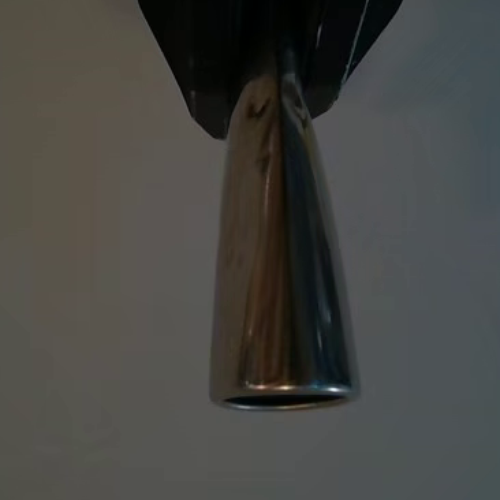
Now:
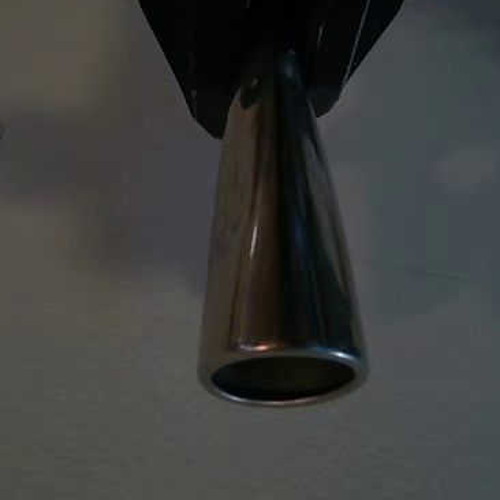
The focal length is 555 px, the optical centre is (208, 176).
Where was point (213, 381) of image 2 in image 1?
on the gripper
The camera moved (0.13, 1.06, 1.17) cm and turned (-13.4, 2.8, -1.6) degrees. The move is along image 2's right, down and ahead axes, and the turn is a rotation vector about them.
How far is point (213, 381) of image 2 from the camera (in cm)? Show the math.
Same point in image 1: it moves with the camera, so can't triangulate
Estimated depth ≈ 7.2 cm
